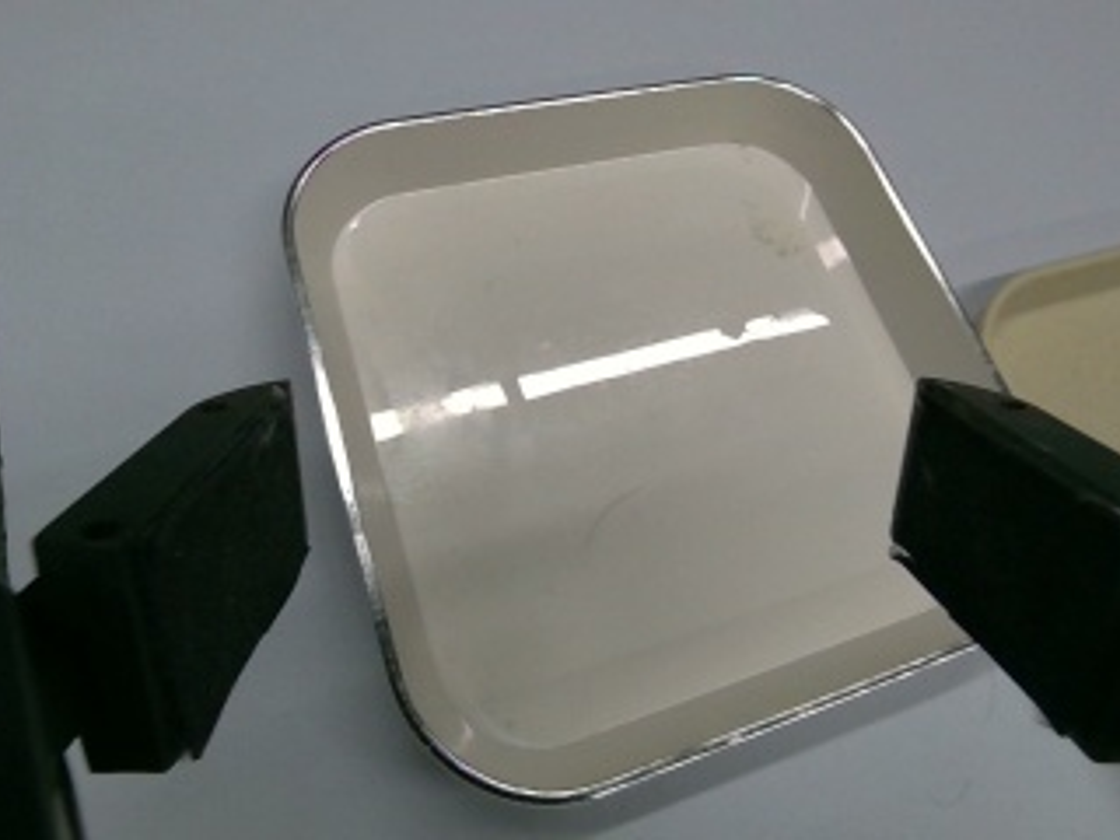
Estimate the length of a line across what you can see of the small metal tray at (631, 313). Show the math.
Actual size ≈ 15.6 cm
Edges: (583, 95), (744, 737)
Size in the image = √((744 − 583)² + (737 − 95)²) = 662 px
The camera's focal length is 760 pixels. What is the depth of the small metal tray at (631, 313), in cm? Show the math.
Depth = focal length × actual size / size in the image = 760 × 15.6 / 662 = 17.9 cm
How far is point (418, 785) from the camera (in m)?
0.14
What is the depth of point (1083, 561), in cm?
7.1
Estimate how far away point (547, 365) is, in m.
0.18
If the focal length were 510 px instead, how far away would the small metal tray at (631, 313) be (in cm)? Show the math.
Depth = focal length × actual size / size in the image = 510 × 15.6 / 662 = 12.0 cm
